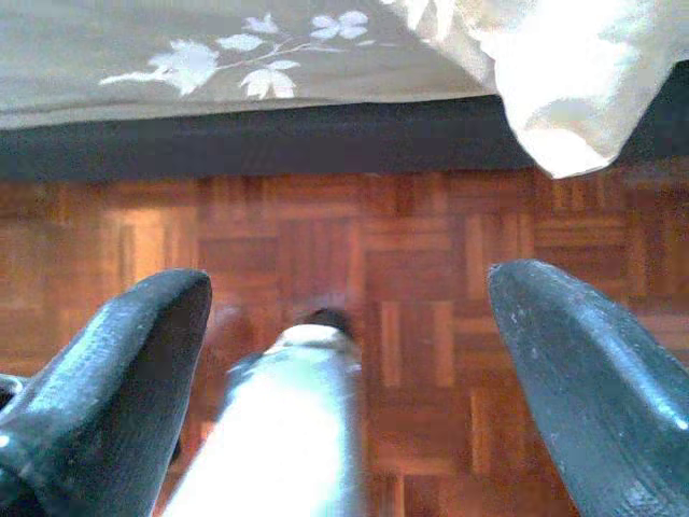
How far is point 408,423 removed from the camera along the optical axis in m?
0.66

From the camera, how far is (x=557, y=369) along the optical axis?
74 millimetres

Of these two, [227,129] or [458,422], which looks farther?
[458,422]

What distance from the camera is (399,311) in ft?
2.19

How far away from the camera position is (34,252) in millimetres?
701

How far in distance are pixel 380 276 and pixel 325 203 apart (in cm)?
14.3

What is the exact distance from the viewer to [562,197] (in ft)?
2.15

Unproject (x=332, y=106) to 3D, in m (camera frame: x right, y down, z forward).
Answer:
(-0.008, -0.135, 0.399)

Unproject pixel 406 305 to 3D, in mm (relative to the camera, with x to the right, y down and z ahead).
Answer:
(102, 83, 667)

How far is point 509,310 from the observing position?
93 millimetres

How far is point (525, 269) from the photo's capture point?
0.09 metres

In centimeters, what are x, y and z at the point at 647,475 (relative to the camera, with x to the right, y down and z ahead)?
(4.0, 2.9, 5.6)

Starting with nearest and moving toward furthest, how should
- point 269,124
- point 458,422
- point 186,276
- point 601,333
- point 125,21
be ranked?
point 601,333, point 186,276, point 125,21, point 269,124, point 458,422

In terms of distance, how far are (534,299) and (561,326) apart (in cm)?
1.0

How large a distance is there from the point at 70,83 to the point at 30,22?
0.200ft

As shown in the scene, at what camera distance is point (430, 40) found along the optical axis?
0.752 feet

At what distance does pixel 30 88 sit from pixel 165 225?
1.149 ft

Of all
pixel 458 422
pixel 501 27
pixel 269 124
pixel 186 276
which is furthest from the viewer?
pixel 458 422

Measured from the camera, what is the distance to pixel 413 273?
0.67 m

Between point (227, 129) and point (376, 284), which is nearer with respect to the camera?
point (227, 129)

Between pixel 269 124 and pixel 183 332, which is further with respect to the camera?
pixel 269 124

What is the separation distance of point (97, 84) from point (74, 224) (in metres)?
0.43
